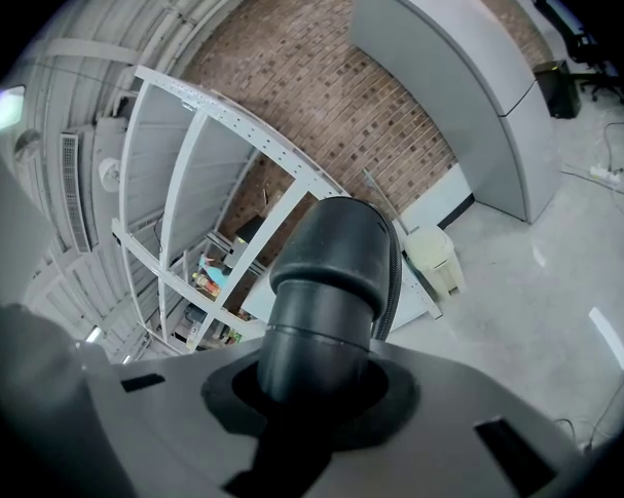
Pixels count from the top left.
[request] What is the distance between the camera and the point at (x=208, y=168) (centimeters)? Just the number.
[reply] 63
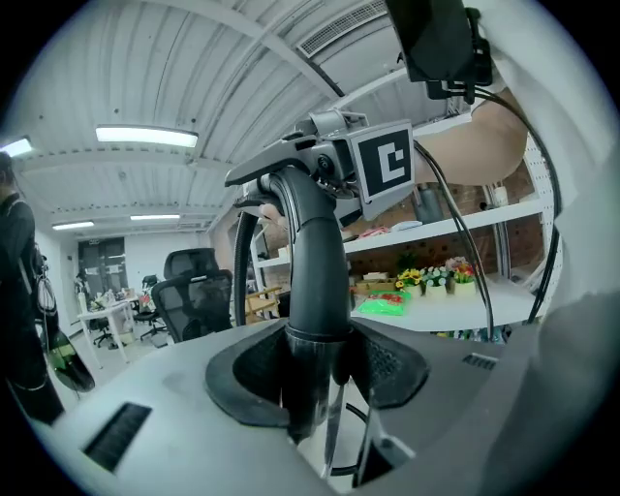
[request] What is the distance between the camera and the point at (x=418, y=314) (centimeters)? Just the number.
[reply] 61
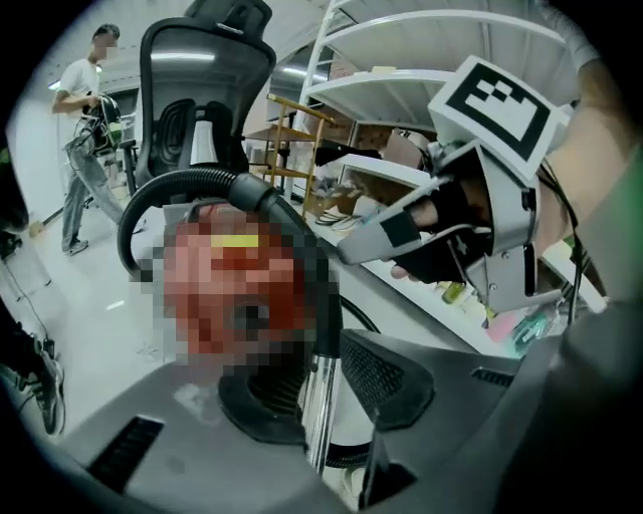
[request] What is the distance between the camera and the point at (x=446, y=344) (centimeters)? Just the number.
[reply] 55
